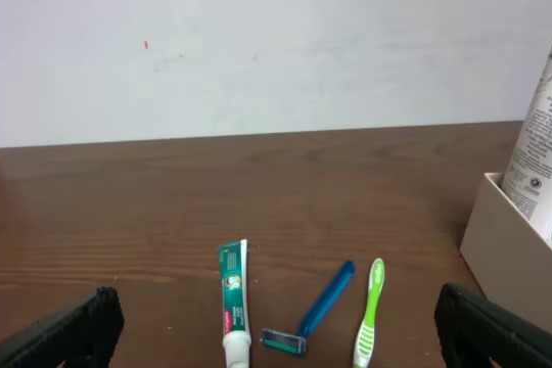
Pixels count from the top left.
- If I flick the toothbrush at [364, 347] sideways toward whichever left-or-right border of the image is farthest, does it go right or left?
= left
- Putting the Pantene tube at [550, 170] into the spot the toothbrush at [364, 347] currently occupies means moving it which way in the image, left or right?
= left
